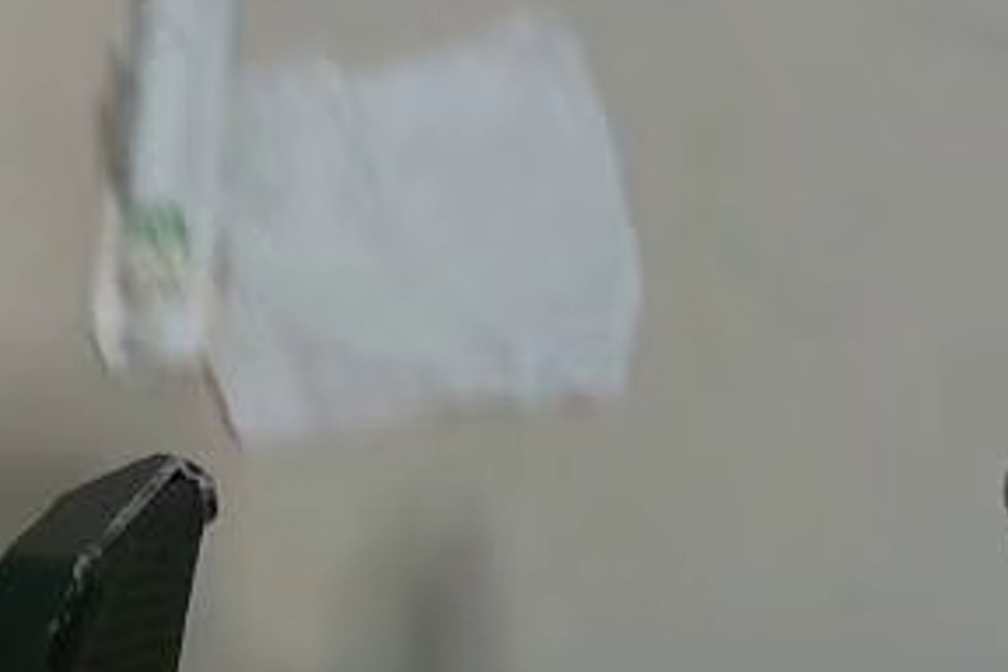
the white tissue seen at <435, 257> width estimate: 9cm.
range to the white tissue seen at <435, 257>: 31cm.
